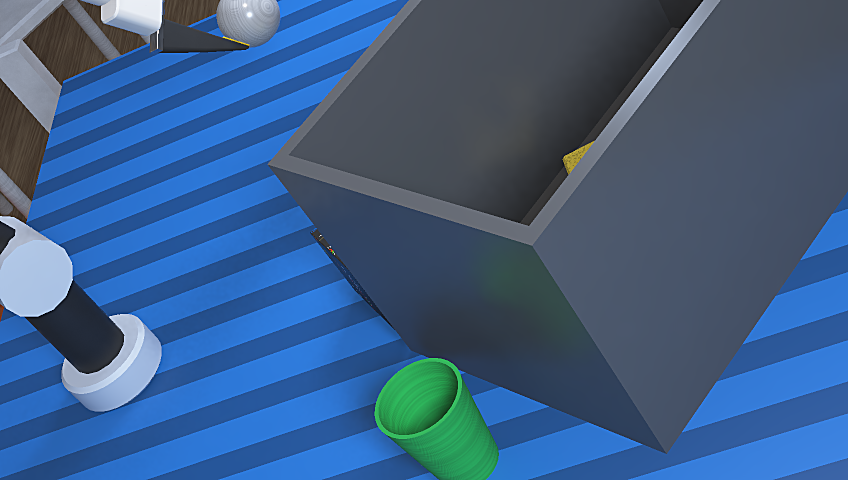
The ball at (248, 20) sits 53 in from the camera.
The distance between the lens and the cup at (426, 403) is 44 in.
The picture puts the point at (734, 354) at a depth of 42 in.
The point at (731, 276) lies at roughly 42 in from the camera.
